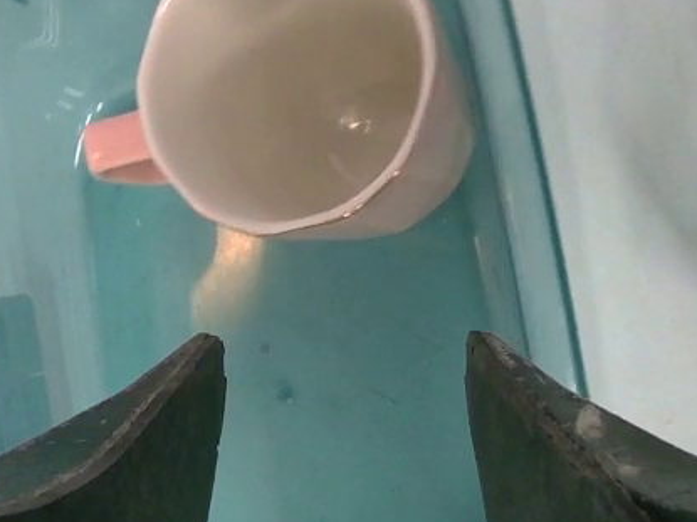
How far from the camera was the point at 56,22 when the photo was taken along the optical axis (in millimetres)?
287

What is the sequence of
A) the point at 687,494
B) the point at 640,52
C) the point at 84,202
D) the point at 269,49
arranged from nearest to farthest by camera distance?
the point at 687,494 < the point at 269,49 < the point at 640,52 < the point at 84,202

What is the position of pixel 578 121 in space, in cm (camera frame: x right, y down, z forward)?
(8.7, -5.2, 27.2)

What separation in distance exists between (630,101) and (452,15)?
9.6 centimetres

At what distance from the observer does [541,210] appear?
19.8 cm

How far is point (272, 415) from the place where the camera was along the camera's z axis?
1.029ft

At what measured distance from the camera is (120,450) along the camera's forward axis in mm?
85

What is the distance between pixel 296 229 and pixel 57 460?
0.113 meters

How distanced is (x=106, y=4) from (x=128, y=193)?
0.298 ft

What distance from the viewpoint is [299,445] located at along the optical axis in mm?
309

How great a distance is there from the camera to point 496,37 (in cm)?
20.0

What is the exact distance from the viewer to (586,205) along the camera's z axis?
10.66 inches

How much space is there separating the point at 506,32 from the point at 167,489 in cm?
15.4

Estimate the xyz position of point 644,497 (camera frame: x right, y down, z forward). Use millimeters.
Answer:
(28, 22, 67)

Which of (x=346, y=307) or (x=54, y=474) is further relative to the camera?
(x=346, y=307)

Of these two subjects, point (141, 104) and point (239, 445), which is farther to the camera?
point (239, 445)

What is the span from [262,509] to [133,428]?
0.239m

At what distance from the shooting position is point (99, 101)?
0.337m

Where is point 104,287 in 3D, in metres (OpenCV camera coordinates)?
(-0.116, 0.013, 0.344)

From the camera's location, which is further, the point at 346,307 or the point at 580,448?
the point at 346,307

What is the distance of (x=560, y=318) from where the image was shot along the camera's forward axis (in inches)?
7.71

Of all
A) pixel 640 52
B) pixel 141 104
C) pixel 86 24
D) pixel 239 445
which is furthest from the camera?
pixel 239 445

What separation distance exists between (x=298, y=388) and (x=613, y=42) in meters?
0.186
